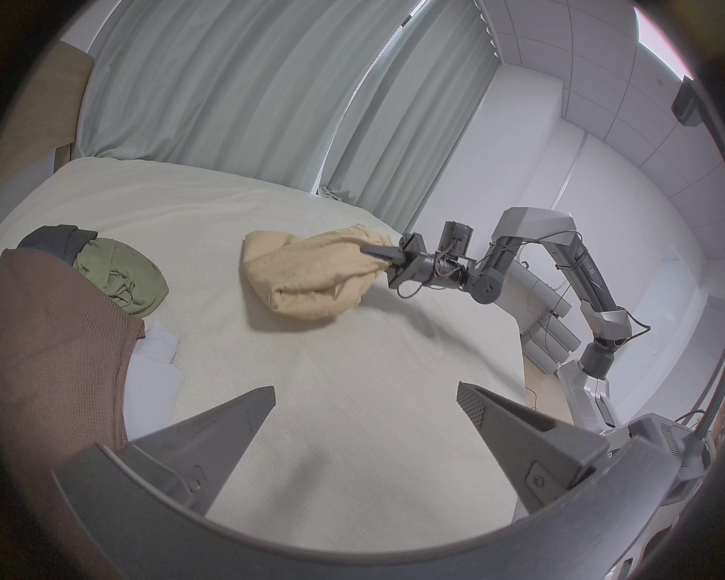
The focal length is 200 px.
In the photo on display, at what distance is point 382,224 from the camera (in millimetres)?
1374

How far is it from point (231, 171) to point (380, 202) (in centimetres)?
129.2

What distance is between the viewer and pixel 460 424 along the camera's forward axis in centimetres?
22.3

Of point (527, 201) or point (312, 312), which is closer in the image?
point (312, 312)

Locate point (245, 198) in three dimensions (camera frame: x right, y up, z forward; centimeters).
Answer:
(-39.0, 30.6, 56.1)

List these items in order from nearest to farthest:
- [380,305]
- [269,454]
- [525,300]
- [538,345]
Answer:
[269,454] → [380,305] → [538,345] → [525,300]

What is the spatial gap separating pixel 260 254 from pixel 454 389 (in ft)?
1.265

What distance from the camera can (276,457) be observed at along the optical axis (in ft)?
0.392

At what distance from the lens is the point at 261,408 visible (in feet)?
0.254

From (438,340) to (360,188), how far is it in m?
1.478

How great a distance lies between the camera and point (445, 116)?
1385 millimetres

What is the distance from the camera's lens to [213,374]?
0.485 ft

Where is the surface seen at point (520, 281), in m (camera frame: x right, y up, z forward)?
(1.840, 0.102, 1.888)

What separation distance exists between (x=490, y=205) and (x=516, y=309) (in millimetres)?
1353

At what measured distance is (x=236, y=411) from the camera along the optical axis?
60 mm

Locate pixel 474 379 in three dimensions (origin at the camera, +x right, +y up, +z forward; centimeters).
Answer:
(21.5, -17.1, 32.5)

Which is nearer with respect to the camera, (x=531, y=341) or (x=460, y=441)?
(x=460, y=441)

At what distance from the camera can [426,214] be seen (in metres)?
2.133

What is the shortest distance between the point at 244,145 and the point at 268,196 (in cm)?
47.1

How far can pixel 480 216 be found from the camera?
1.890 metres

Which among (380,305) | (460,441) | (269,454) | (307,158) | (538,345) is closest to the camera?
(269,454)

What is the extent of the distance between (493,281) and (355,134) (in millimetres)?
1374

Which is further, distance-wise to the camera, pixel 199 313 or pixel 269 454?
pixel 199 313
